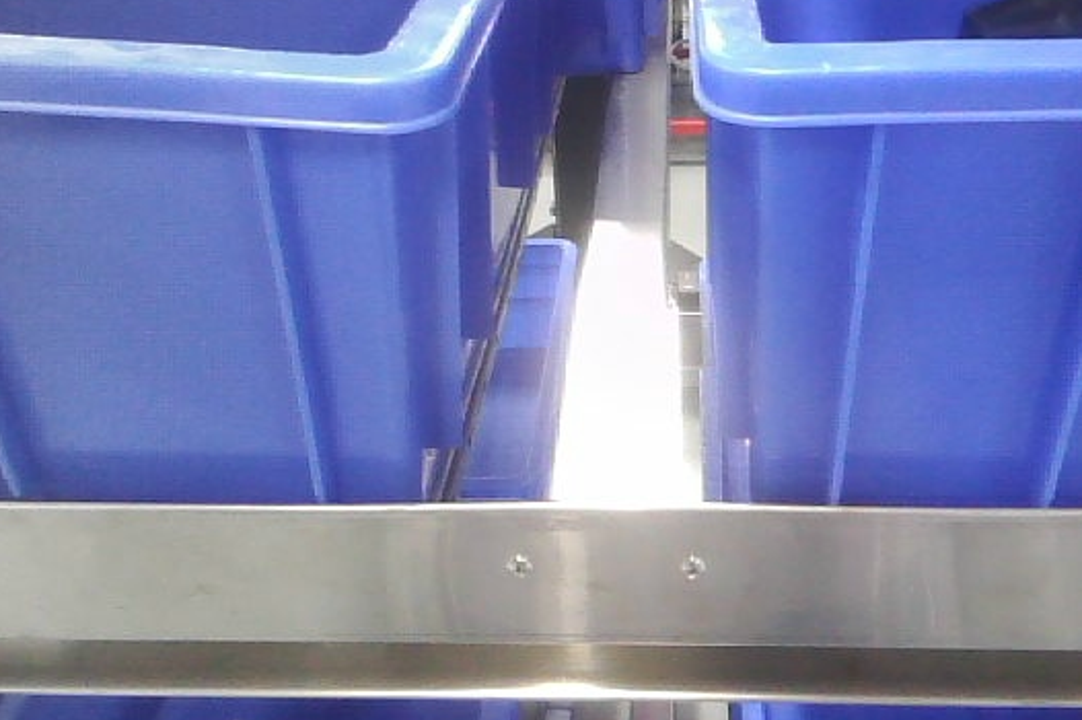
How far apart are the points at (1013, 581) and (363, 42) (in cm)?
45.1
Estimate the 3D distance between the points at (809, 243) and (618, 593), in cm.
14.3
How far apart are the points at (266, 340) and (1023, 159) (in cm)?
22.4
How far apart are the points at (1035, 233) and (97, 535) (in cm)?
30.9
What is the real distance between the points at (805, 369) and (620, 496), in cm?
7.6
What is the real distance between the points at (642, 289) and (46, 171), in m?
0.23
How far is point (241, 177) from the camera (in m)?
0.28
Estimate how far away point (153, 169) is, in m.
0.28
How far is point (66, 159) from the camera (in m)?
0.27
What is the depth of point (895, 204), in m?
0.27
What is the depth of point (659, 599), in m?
0.34
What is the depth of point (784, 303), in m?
0.29
